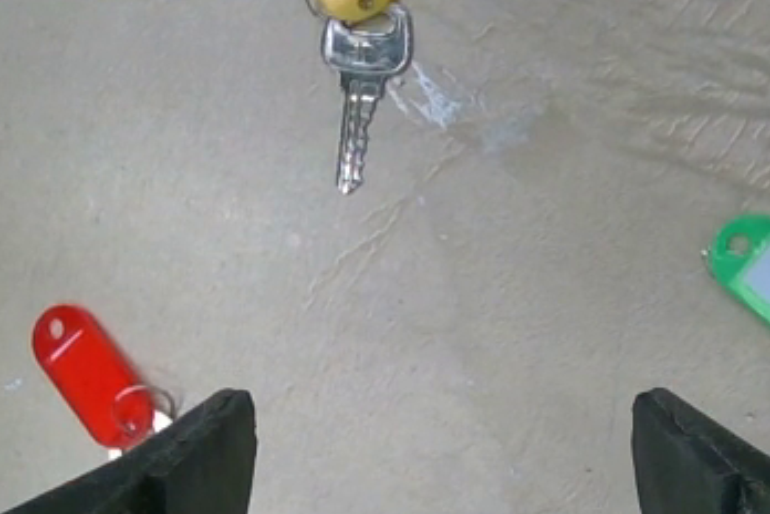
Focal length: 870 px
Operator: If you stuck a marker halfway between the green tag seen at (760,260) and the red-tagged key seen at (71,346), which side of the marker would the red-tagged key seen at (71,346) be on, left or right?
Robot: Left.
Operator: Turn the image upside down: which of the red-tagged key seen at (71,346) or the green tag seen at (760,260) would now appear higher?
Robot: The red-tagged key.
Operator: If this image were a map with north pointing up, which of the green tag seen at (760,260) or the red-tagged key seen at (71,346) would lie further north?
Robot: The green tag.
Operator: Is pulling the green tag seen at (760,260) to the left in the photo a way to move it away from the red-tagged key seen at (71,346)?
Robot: No.
